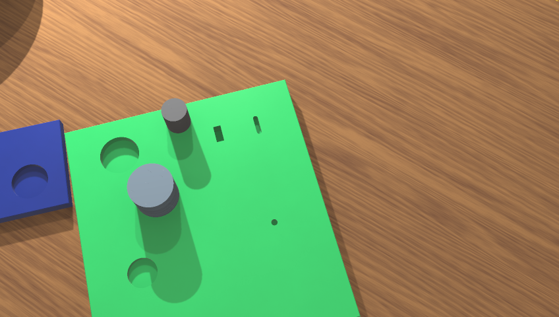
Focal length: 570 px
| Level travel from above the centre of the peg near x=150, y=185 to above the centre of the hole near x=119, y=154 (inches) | 2 |
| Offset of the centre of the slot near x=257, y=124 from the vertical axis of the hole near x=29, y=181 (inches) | 8 |
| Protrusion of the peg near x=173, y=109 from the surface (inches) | 1 |
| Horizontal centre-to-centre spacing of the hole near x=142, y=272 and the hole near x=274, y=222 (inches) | 4 |
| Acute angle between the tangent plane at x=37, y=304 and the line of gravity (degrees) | 90 |
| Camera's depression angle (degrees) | 68 |
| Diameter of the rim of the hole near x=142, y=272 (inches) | 1 |
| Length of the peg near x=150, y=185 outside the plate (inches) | 1 |
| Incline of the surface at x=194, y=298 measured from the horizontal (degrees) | 0 |
